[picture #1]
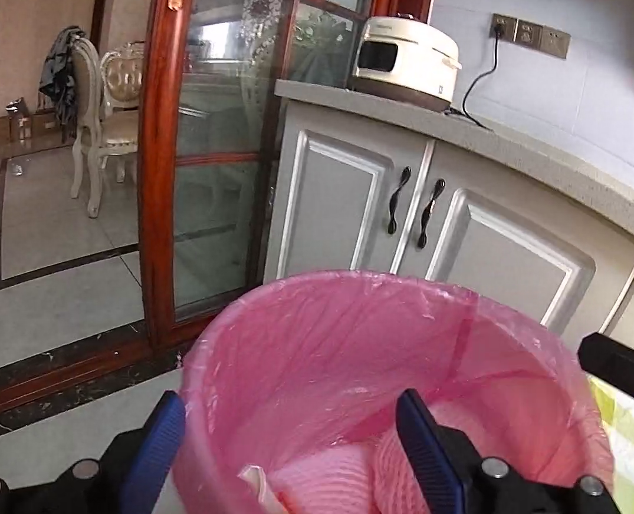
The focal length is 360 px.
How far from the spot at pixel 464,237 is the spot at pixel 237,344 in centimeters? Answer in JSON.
{"estimate_cm": 47.2}
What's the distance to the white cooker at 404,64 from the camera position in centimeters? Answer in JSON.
{"estimate_cm": 76.0}
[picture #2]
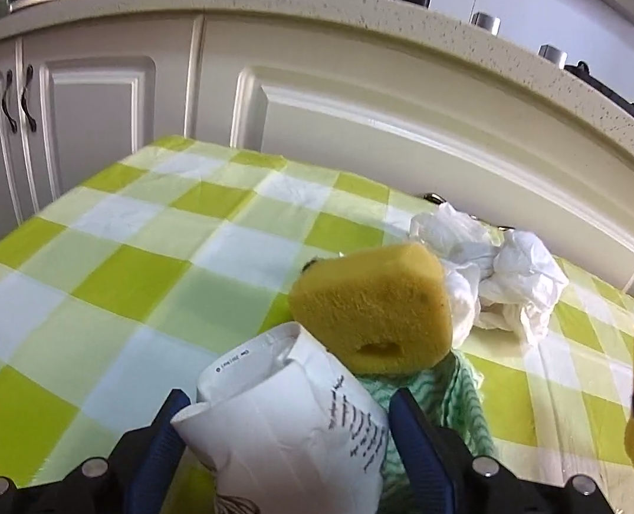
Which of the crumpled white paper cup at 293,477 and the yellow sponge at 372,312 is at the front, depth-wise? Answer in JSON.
{"estimate": "crumpled white paper cup"}
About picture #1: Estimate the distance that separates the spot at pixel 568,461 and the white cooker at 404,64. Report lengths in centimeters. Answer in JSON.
{"estimate_cm": 83.7}
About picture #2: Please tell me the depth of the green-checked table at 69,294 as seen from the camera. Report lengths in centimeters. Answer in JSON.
{"estimate_cm": 17.4}
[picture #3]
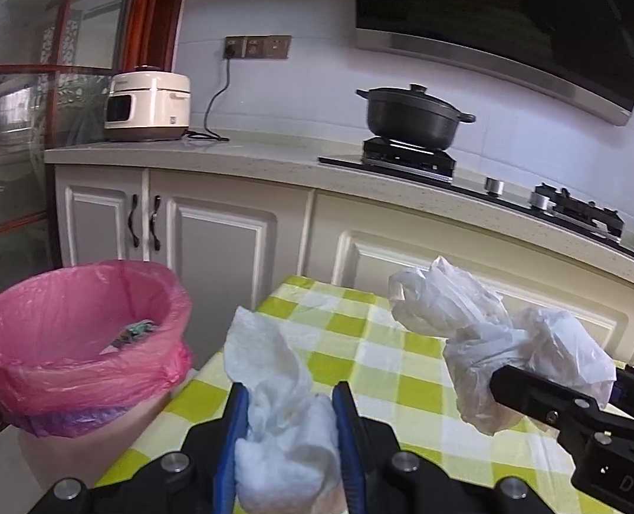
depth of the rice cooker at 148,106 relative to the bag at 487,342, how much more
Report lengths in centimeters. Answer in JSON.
{"estimate_cm": 75.5}
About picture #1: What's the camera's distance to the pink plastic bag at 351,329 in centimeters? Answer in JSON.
{"estimate_cm": 28.2}
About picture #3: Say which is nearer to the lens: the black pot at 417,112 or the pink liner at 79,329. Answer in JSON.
{"estimate": "pink liner"}
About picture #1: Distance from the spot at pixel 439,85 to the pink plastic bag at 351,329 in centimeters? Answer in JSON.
{"estimate_cm": 77.5}
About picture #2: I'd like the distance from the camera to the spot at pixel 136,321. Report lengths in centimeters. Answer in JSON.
{"estimate_cm": 17.1}
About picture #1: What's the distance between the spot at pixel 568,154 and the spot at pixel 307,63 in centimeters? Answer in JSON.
{"estimate_cm": 79.6}
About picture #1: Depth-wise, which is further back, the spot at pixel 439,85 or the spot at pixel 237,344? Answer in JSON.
{"estimate": "spot at pixel 439,85"}
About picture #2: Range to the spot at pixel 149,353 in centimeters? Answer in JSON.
{"estimate_cm": 15.7}
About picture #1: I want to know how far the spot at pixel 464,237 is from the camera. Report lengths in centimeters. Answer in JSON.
{"estimate_cm": 56.7}
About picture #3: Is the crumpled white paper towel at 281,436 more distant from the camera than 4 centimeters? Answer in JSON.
{"estimate": true}
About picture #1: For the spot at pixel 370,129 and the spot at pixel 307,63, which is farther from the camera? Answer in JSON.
{"estimate": "spot at pixel 307,63"}
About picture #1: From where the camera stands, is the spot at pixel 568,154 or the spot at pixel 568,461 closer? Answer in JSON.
{"estimate": "spot at pixel 568,461"}
